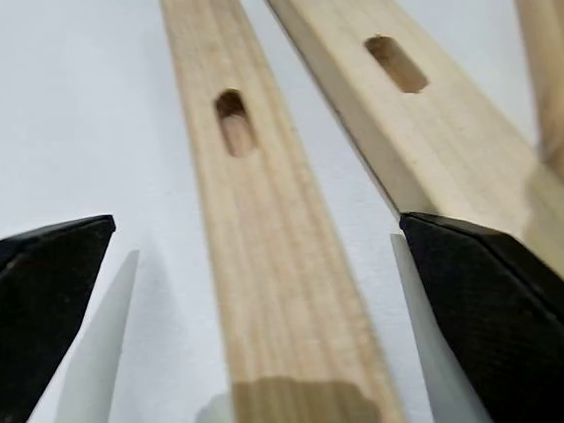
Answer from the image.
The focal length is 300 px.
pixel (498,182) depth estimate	96 millimeters.
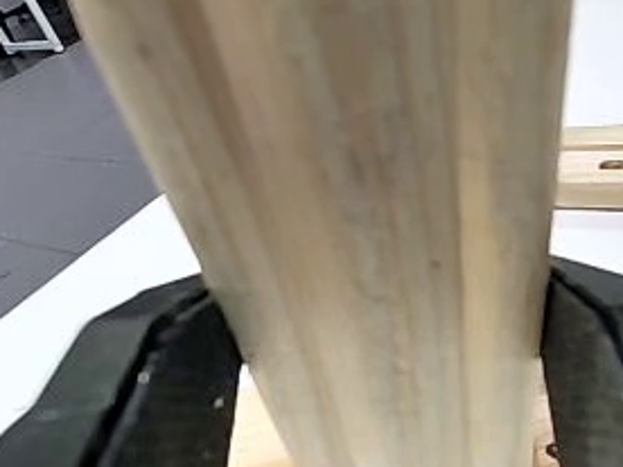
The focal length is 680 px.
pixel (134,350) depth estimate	73 millimeters.
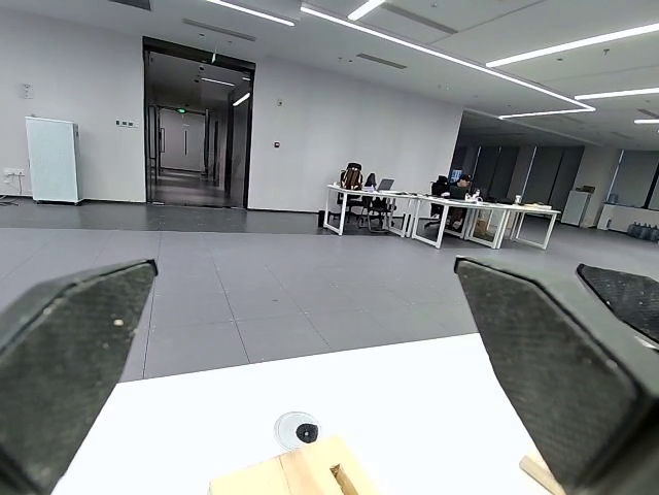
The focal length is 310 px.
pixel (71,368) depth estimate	62 millimeters.
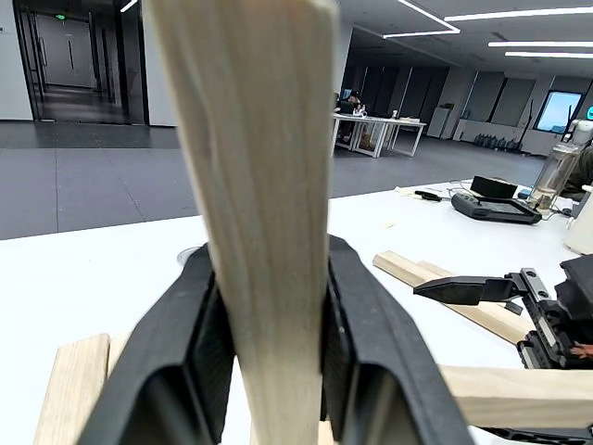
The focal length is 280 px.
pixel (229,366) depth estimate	72 millimeters.
